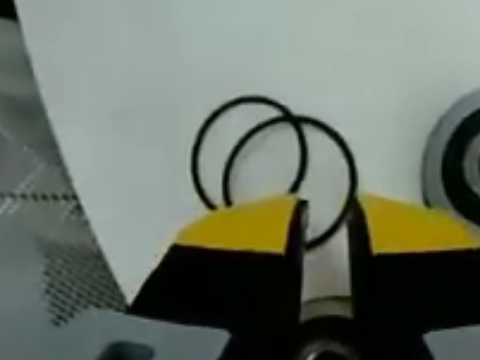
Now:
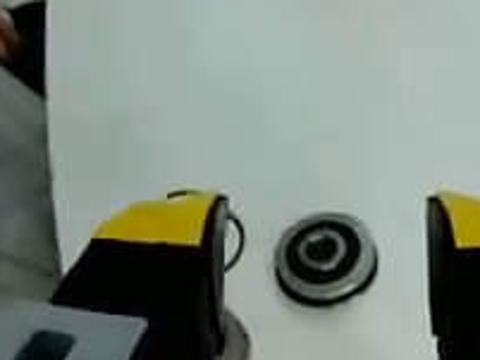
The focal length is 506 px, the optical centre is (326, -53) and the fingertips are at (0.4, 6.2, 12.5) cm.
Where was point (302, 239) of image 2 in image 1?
[466, 145]
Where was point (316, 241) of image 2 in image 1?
out of view
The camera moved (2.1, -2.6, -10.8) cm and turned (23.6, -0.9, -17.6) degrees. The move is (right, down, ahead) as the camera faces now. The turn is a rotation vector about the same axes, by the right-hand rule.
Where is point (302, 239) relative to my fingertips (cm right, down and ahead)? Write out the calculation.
In image 1: (466, 145)
Lens distortion: significant, but it mostly cancels in the depth
With the camera's turn undone = (466, 145) rotated by (-23.6, 0.9, 17.6) degrees = (395, 504)
Shift in y = 504 − 239 = 265 px
Pixels from centre = 504 − (-53) = 557 px
Depth = (focal length × move down − pixels from centre × move ahead) / shift = (506 × (-2.6) − 557 × (-10.8)) / 265 = (-1315.6 − (-6015.6)) / 265 = 4700 / 265 = 17.7 cm
Right of the camera ≈ -1.0 cm
Down from the camera ≈ 11.6 cm
From the fingertips = (right, down, depth) − fingertips = (-1.0, 11.6, 17.7) − (0.4, 6.2, 12.5) = (-1.4, 5.4, 5.2) cm
Is that point where the fingertips would close? no
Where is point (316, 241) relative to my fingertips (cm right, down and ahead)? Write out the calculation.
In image 1: out of view, so can't triangulate
Estimated depth ≈ 18.2 cm
Right of the camera ≈ -0.4 cm
Down from the camera ≈ 12.1 cm
From the fingertips = (right, down, depth) − fingertips = (-0.4, 12.1, 18.2) − (0.4, 6.2, 12.5) = (-0.8, 5.9, 5.7) cm
Is that point where the fingertips would close? no
